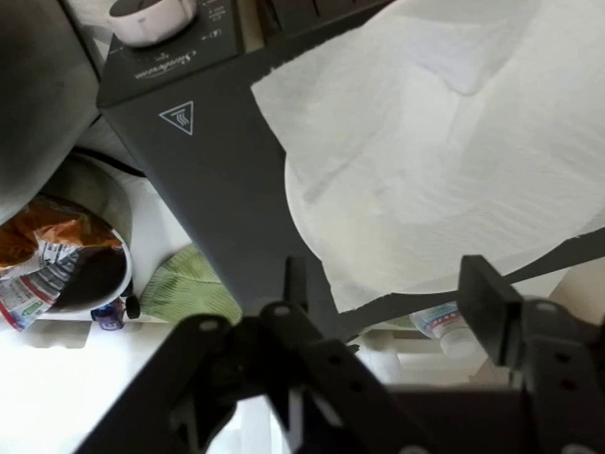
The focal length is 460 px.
In camera coordinates, the white paper towel @ (449, 183) has a depth of twenty-three centimetres.
From where the picture was taken, the green cloth @ (190, 284) is about fifty-six centimetres away.
The spot at pixel (265, 63) appears at a camera distance of nineteen centimetres.
Of the spot at pixel (337, 386) and the spot at pixel (533, 174), the one nearer the lens is the spot at pixel (337, 386).
